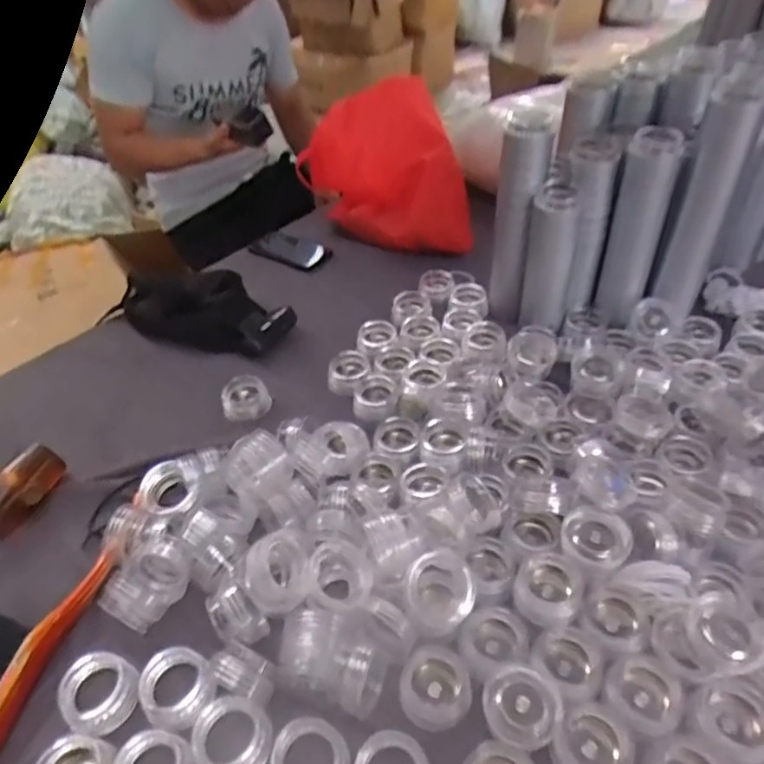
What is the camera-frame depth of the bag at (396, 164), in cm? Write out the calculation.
Edges: (394, 75), (394, 249)
Real size across the line of sight ≈ 32.0 cm
Size in pixels = 249 - 75 = 174 px
Focal length ≈ 590 px
Distance from the camera = focal length * real size / size in pixels = 590 * 32.0 / 174 = 108.5 cm
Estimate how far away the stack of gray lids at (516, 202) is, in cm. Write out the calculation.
Edges: (534, 108), (498, 319)
Real size across the line of sight ≈ 31.0 cm
Size in pixels = sqrt((534 - 498)^2 + (319 - 108)^2) = 214 px
Distance from the camera = focal length * real size / size in pixels = 590 * 31.0 / 214 = 85.5 cm
